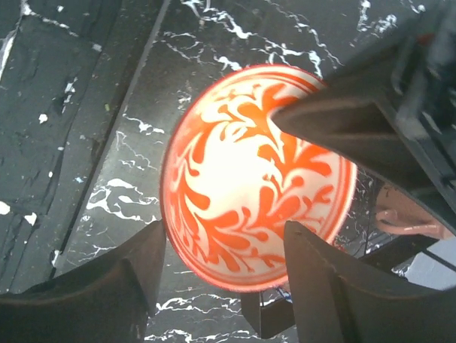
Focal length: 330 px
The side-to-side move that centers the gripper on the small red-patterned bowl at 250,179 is 2 centimeters to the right.
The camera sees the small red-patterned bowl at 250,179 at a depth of 20 centimeters.
